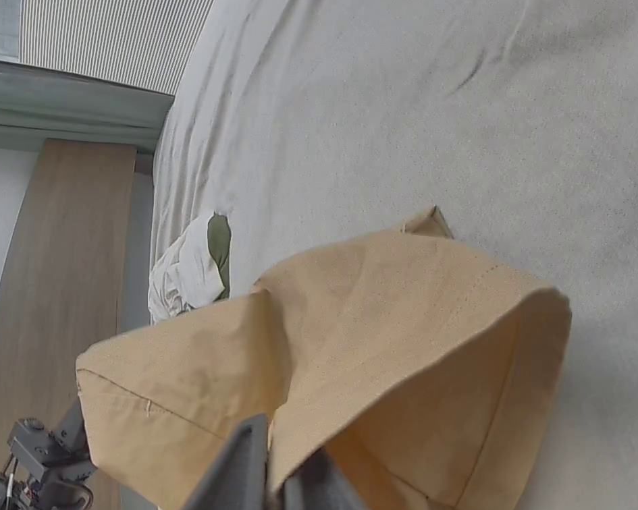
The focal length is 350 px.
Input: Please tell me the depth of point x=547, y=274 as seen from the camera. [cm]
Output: 14.9
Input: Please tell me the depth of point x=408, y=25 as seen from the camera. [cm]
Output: 22.6
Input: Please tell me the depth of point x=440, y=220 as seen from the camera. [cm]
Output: 20.0
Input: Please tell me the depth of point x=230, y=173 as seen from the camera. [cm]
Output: 51.9
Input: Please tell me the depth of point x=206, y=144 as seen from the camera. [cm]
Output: 61.7
